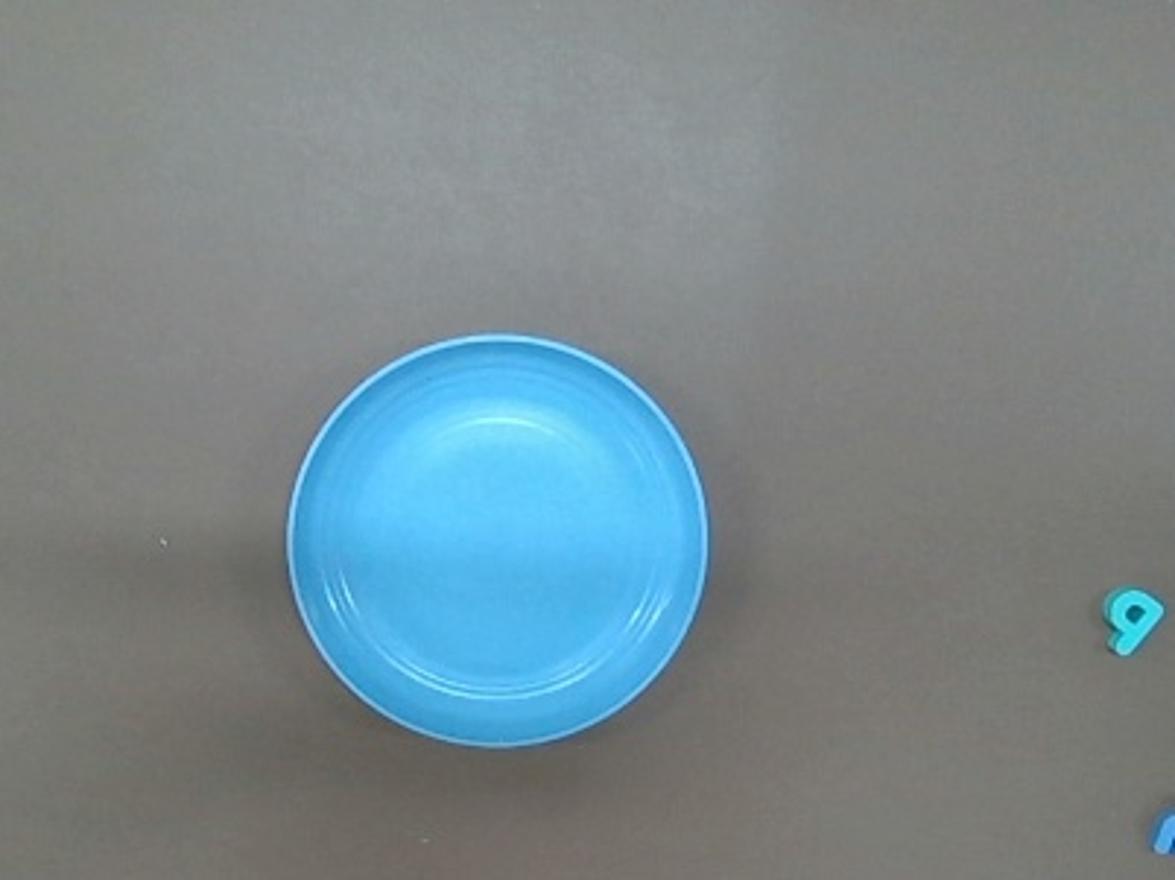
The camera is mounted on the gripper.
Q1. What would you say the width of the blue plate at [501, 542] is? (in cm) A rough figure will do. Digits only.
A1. 20

